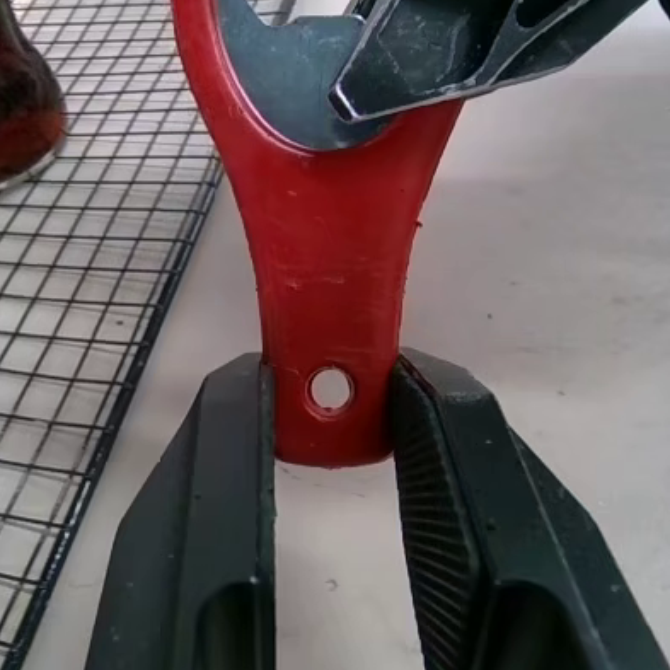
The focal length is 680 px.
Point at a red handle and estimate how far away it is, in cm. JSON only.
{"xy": [328, 215], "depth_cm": 8.6}
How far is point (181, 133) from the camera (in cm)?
22.5
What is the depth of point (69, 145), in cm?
23.4
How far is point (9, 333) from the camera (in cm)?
18.2
